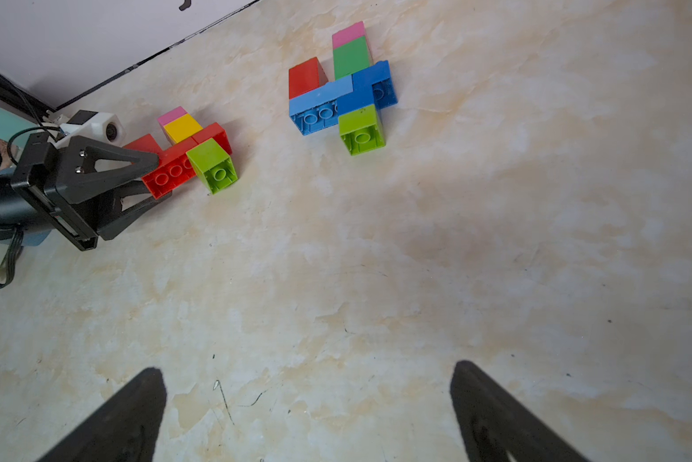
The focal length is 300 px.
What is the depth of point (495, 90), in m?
0.24
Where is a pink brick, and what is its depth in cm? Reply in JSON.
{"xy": [355, 30], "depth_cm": 28.6}
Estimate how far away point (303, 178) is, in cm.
29.0
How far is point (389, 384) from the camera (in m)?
0.20
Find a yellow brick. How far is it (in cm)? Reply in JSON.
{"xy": [184, 127], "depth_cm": 34.1}
